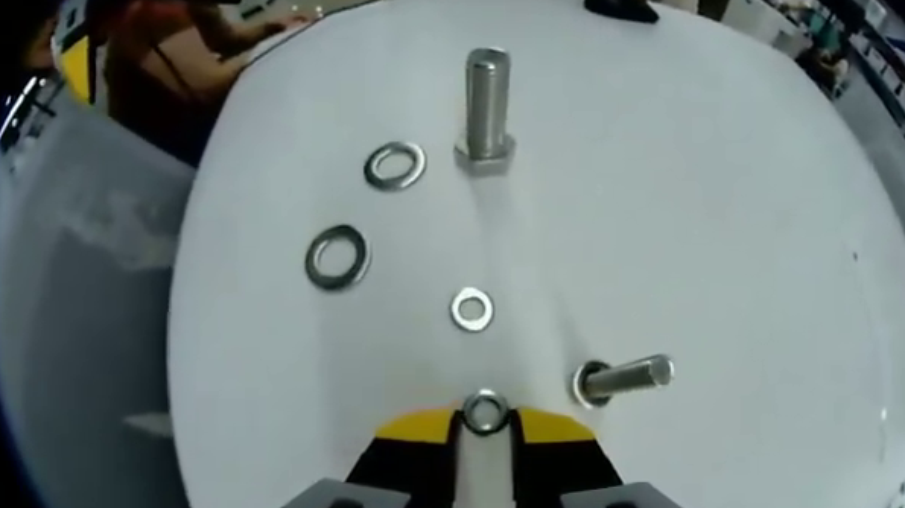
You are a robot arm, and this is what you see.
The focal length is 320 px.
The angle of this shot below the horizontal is 64°.
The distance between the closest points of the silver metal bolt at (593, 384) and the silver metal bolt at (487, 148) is 10.5 cm.
